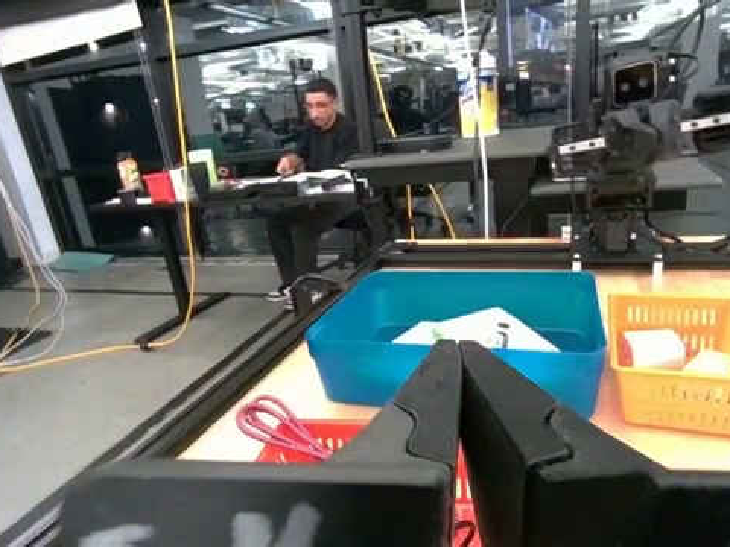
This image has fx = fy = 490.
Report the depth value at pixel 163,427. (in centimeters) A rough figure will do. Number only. 41
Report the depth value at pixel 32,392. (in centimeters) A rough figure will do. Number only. 223
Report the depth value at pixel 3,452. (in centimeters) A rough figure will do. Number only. 182
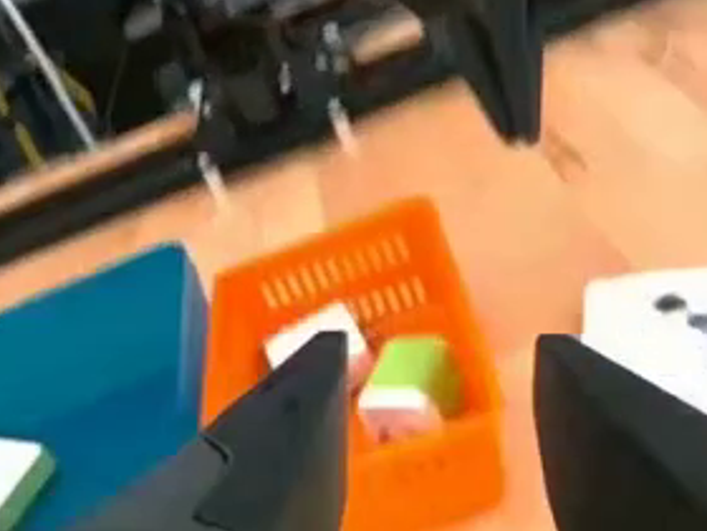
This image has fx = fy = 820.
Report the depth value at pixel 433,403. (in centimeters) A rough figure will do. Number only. 33
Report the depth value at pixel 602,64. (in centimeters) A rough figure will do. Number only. 56
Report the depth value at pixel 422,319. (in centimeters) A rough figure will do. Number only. 41
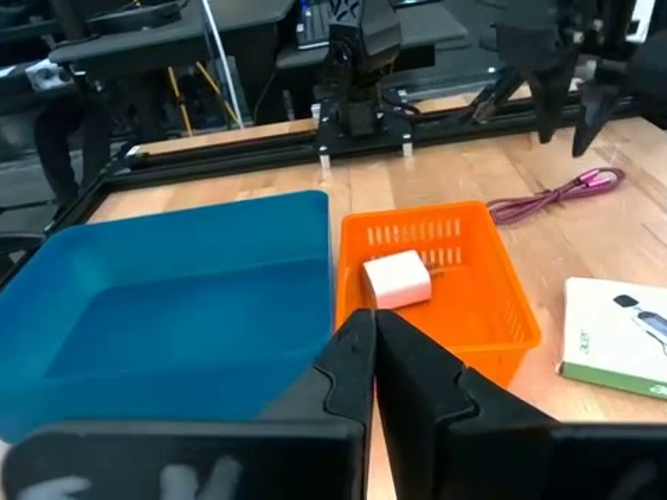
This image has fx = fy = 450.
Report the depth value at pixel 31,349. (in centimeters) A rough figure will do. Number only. 34
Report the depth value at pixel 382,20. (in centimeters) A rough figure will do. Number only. 50
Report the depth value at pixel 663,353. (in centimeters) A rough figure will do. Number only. 26
